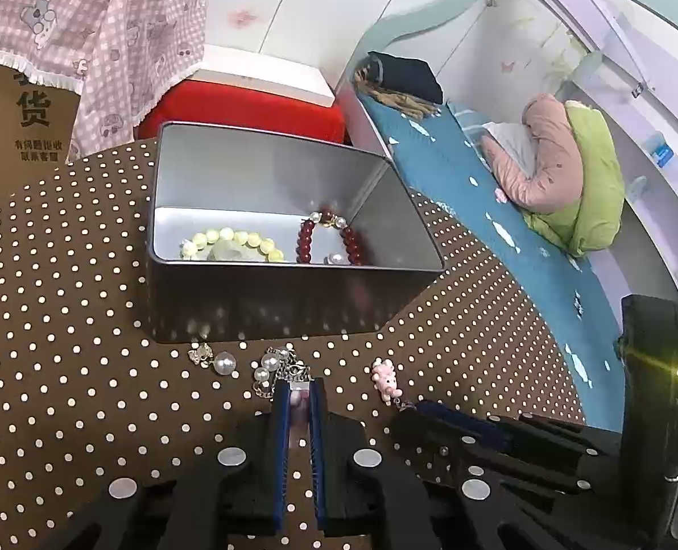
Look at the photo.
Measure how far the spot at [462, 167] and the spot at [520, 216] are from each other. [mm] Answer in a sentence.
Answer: distance from the spot at [462, 167] to the spot at [520, 216] is roughly 315 millimetres
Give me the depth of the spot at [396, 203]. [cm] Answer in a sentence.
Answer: The spot at [396, 203] lies at roughly 21.8 centimetres from the camera.
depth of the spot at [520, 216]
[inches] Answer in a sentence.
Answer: In camera coordinates, the spot at [520, 216] has a depth of 50.5 inches.
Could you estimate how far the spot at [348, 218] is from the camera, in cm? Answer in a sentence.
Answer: Seen from the camera, the spot at [348, 218] lies at a depth of 26.3 centimetres.
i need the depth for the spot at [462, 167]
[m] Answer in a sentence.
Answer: In this image, the depth of the spot at [462, 167] is roughly 1.255 metres.
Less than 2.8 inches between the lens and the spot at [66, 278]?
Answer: No.
